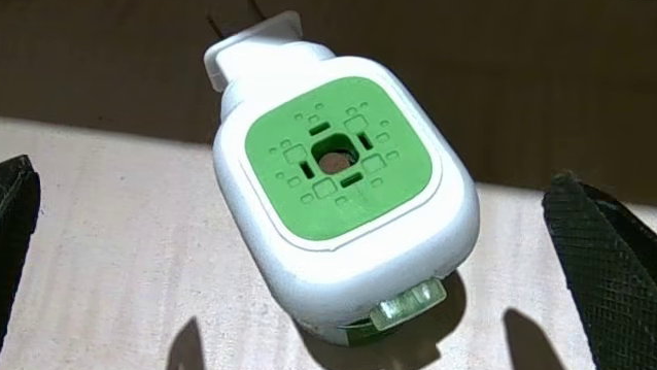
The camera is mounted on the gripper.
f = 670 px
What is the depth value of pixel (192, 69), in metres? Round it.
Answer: Roughly 0.26 m.
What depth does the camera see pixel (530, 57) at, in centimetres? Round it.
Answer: Roughly 25 cm from the viewpoint.
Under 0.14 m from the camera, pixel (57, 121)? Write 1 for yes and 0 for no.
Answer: 0
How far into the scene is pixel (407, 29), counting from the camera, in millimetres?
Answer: I'd say 258 mm.
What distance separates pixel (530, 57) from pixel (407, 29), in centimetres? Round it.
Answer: Around 4 cm.
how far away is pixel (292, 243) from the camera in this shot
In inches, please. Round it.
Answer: Roughly 5 in from the viewpoint.
